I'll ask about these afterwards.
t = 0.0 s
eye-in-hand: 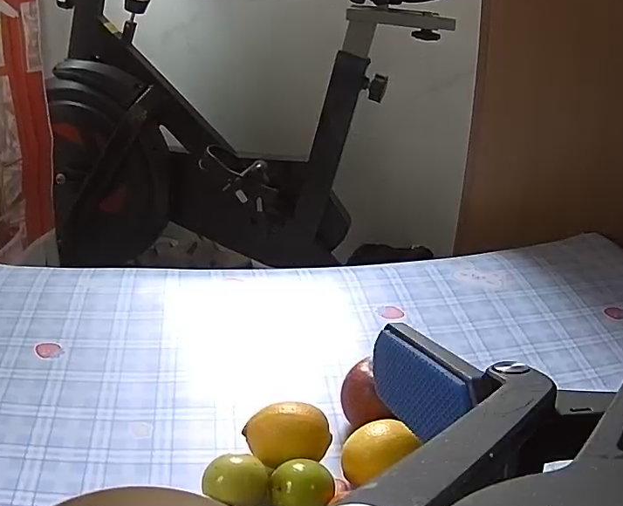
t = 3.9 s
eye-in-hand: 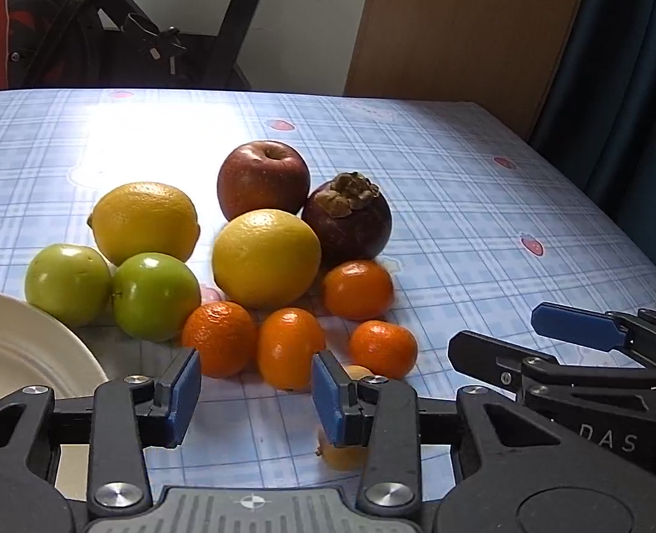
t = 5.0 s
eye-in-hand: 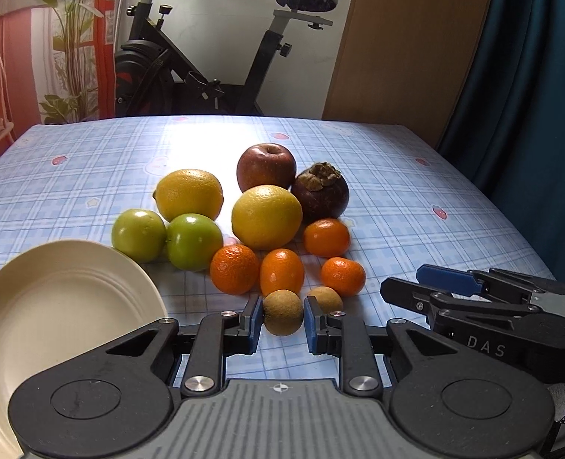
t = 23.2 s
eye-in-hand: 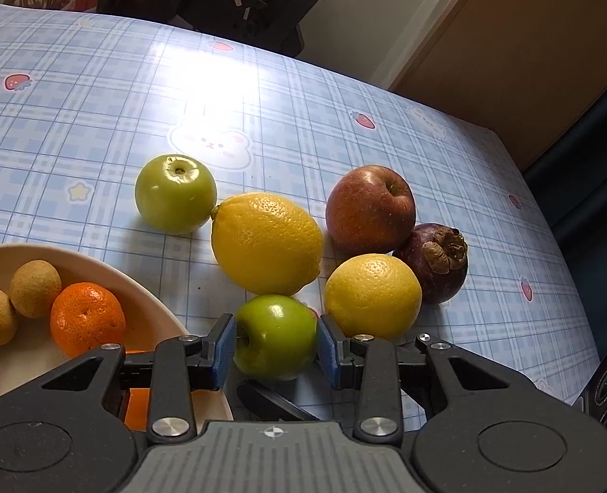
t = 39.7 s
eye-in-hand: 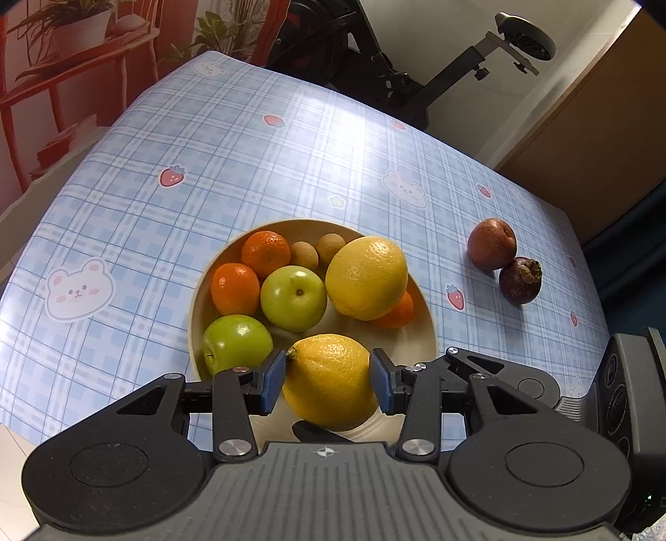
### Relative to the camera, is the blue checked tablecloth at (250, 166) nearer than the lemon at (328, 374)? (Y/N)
N.

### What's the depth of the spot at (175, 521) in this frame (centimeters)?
~3.8 cm.

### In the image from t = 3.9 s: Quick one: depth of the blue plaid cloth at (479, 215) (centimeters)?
~40.9 cm.

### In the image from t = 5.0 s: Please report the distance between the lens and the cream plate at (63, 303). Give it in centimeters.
~16.5 cm.

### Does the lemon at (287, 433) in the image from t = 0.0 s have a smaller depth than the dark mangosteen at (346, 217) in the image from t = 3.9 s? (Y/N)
N.

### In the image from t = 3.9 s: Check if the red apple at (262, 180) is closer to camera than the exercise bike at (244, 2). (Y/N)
Y.

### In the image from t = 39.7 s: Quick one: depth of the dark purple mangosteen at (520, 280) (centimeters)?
~31.5 cm.

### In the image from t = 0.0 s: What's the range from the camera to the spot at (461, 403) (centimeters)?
~11.4 cm.

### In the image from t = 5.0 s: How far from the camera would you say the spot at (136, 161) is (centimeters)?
~32.4 cm.

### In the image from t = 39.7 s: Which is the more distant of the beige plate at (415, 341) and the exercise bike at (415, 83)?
The exercise bike.

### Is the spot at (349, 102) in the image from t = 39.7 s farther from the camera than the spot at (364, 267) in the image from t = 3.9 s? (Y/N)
Y.

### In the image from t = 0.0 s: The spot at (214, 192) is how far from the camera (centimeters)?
~136.3 cm.

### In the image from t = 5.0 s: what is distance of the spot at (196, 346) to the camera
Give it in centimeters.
~7.8 cm.

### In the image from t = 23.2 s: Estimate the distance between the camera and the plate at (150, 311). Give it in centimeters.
~15.3 cm.

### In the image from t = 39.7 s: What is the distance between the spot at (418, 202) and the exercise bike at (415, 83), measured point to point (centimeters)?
~77.2 cm.

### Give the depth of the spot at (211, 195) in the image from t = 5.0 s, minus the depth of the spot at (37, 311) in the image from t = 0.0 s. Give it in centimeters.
-41.2 cm.

